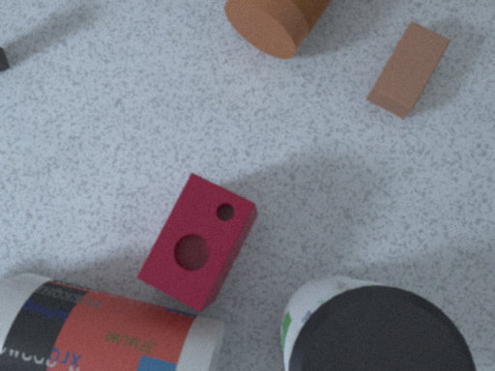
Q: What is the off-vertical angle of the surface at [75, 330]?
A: 62 deg
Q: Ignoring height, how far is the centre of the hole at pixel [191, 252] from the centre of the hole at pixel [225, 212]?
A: 3 cm
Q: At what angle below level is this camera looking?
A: 80 deg
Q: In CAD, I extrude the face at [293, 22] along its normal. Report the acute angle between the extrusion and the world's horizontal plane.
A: 42 deg
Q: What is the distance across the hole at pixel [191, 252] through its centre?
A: 2 cm
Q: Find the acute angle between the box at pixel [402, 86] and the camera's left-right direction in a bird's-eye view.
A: 59 deg
